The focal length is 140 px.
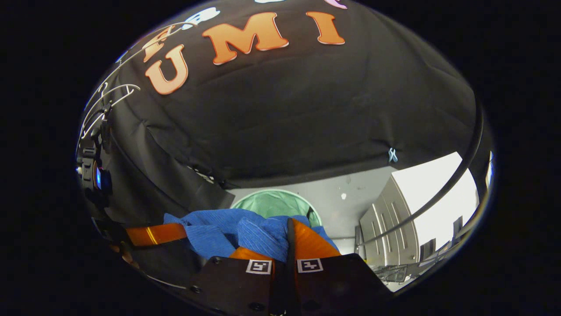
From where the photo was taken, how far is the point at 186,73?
46.5cm

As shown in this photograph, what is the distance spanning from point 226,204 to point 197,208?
1.021ft

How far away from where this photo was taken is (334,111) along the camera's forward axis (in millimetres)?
765

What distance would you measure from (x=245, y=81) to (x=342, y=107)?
58.0 cm

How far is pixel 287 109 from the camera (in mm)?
743

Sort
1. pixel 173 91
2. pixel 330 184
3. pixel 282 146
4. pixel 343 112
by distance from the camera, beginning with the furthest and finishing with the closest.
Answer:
pixel 330 184, pixel 282 146, pixel 343 112, pixel 173 91

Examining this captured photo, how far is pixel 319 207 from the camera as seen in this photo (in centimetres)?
101.2

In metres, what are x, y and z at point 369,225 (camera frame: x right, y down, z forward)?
(0.489, 0.402, 0.595)

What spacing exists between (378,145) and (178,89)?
149.2 centimetres

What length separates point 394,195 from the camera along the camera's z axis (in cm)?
37.7

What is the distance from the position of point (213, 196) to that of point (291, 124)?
0.951 m

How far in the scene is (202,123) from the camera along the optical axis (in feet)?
2.373

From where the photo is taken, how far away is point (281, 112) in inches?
29.52

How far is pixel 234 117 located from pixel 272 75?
0.344 metres

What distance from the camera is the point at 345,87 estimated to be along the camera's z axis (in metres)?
0.648

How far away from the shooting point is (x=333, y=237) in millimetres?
771

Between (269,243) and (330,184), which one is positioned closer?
(269,243)

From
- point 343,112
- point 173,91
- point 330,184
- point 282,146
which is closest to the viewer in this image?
point 173,91

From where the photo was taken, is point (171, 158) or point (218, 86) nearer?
point (218, 86)

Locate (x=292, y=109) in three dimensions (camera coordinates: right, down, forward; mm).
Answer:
(66, -331, 743)

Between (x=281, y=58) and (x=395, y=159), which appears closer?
(x=281, y=58)

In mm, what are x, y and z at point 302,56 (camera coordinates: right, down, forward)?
(106, -599, 519)

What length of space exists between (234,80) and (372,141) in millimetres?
1085
